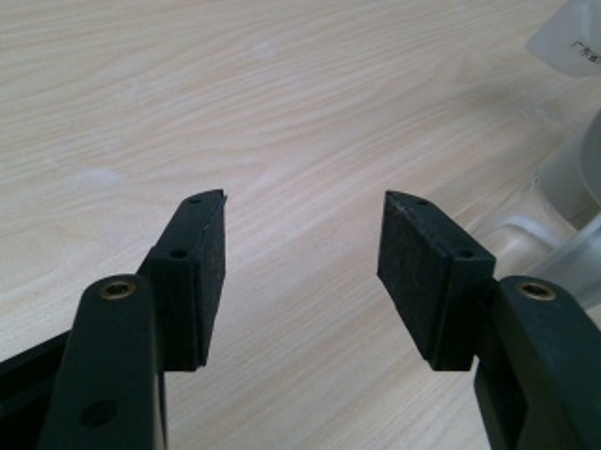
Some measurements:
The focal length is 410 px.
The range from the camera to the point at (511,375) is 3 inches.
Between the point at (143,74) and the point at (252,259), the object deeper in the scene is the point at (143,74).
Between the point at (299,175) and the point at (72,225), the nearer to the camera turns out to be the point at (72,225).
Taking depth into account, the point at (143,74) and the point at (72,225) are 5 inches apart.
